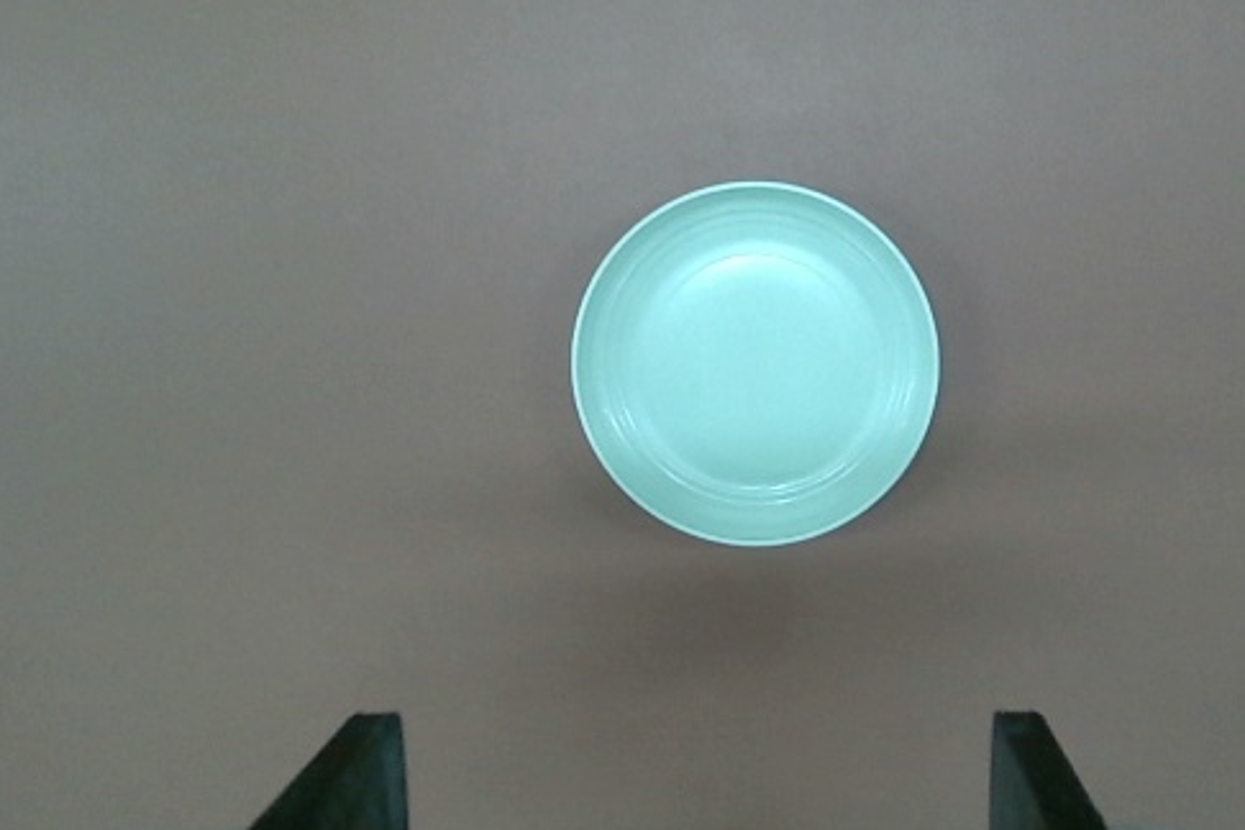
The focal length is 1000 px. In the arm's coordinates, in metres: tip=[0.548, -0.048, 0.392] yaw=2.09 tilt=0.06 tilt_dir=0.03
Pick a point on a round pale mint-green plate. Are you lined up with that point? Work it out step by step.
Round pale mint-green plate: at (751, 331)
Where the gripper would land: (766, 369)
Offset right in the image: about -0.008 m
Offset up in the image: about 0.021 m
Image right, in the arm's axes = (cos(yaw), sin(yaw)) = (cos(2.09), sin(2.09)) = (-0.496, 0.868)
Image up, in the arm's axes = (-sin(yaw), cos(yaw)) = (-0.868, -0.496)
Move = offset right * image right + offset up * image up = -0.008 * (-0.496, 0.868) + 0.021 * (-0.868, -0.496) = (-0.014, -0.017) m
New position = tip + move = (0.548, -0.048) + (-0.014, -0.017) = (0.534, -0.065) m
Distance to move = sqrt((-0.014)^2 + (-0.017)^2) = 0.022 m
Lined up (within 0.02 m)? 0.022 >= 0.02, so no
